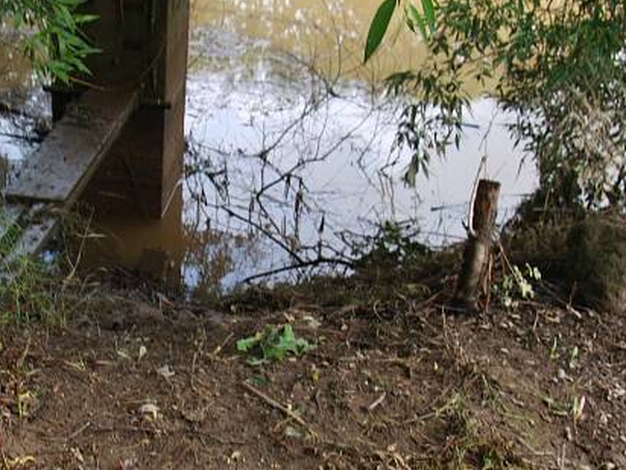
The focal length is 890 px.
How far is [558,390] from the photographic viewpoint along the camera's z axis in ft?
10.2

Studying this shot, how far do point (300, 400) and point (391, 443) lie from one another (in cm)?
33

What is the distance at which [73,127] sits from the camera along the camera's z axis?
16.1ft

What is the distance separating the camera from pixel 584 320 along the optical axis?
3565mm

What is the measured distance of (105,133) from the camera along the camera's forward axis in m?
4.89

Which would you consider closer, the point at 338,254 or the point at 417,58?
the point at 338,254

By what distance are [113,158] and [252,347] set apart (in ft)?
10.7

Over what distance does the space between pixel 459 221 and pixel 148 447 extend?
4.14m

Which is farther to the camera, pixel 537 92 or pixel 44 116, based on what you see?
pixel 44 116

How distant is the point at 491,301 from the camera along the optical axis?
366cm

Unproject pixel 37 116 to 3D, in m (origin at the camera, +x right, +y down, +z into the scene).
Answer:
(-2.26, -0.97, 7.12)

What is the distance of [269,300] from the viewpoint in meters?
4.53

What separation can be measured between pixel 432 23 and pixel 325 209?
16.0 ft

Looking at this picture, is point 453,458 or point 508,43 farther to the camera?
point 508,43

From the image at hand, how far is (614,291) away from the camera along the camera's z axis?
362 centimetres

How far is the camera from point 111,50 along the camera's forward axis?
18.2 ft

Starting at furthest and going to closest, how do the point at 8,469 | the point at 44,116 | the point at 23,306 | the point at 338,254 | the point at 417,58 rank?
the point at 417,58 > the point at 44,116 > the point at 338,254 > the point at 23,306 > the point at 8,469

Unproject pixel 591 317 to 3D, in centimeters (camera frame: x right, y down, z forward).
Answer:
(107, 32, 358)

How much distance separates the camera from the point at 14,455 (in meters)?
2.47

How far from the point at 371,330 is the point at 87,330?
1.10 metres

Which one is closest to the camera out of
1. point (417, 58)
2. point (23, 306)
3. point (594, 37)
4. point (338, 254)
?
point (23, 306)

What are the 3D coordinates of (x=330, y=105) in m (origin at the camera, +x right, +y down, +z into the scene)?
(0.15, -1.15, 7.95)

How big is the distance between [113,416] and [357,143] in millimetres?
4945
